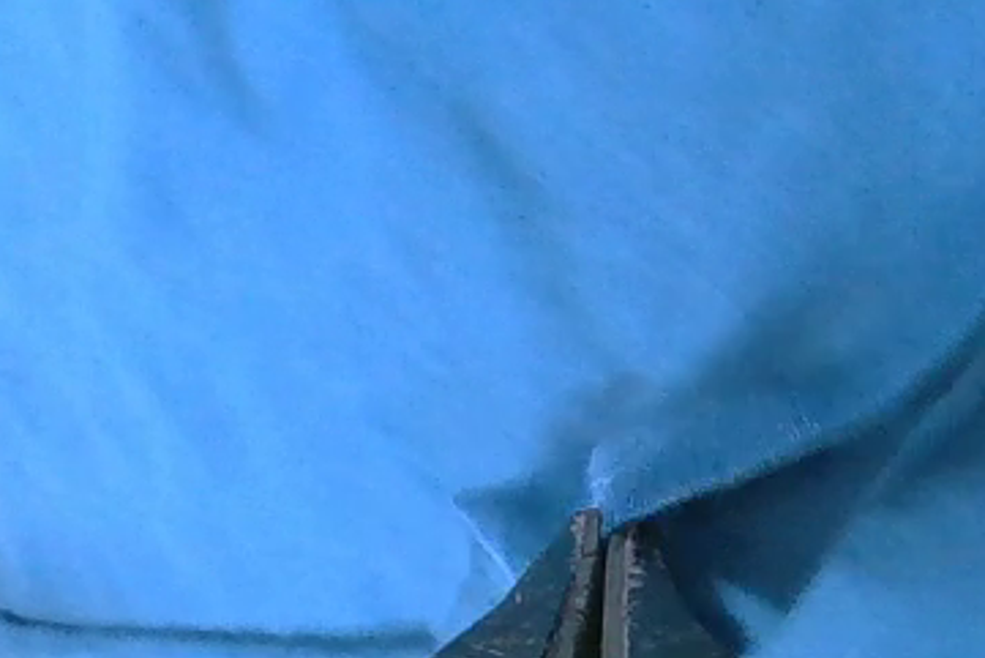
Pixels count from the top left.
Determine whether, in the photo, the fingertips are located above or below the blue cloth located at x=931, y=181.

below

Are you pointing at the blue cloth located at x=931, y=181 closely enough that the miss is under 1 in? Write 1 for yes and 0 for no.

0

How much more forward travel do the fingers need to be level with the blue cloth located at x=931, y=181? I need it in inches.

approx. 1.4 in

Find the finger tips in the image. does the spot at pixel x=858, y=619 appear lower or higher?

lower

